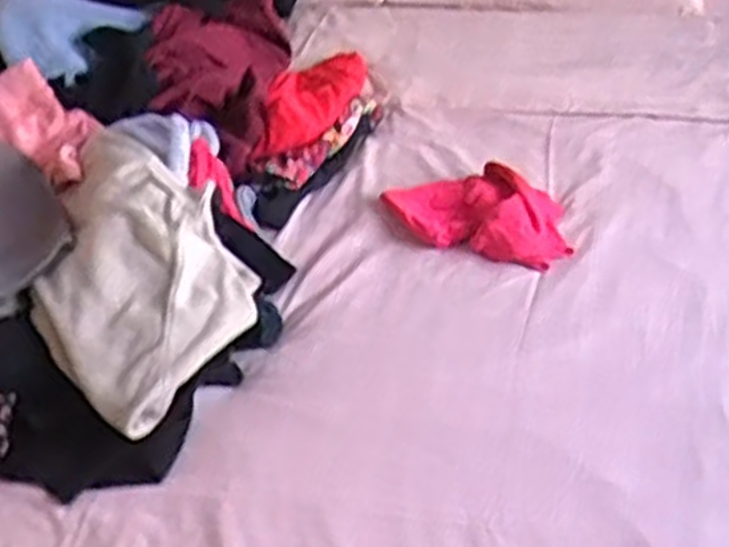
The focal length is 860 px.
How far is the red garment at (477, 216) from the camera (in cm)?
143.9
